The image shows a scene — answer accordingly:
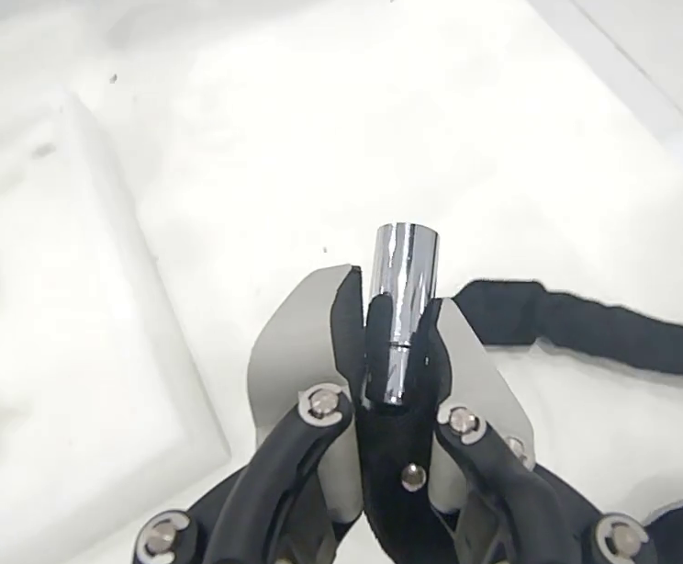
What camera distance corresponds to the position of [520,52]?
334 millimetres

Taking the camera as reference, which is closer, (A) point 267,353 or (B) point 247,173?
(A) point 267,353

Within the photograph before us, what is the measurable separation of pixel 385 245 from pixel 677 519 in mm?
168

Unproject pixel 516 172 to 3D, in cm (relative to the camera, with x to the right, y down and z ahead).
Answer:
(11.2, -7.1, 27.5)

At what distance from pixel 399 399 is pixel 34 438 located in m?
0.196

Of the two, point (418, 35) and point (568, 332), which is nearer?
point (568, 332)

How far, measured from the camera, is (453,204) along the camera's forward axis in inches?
10.68

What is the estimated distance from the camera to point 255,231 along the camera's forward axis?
29.1 centimetres

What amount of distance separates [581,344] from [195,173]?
0.908 feet

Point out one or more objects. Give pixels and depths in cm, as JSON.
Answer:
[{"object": "lock", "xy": [402, 279], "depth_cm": 12.2}]

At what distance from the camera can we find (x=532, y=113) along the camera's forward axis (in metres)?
0.299

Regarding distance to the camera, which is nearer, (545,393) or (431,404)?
(431,404)

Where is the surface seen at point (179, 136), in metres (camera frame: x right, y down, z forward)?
(-0.122, -0.110, 0.355)

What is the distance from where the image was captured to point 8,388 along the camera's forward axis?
0.234 m

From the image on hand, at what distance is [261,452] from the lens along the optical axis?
82mm

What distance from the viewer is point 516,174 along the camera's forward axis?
10.81 inches

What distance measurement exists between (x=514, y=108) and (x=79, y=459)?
328mm

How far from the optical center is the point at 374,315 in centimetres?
12.0
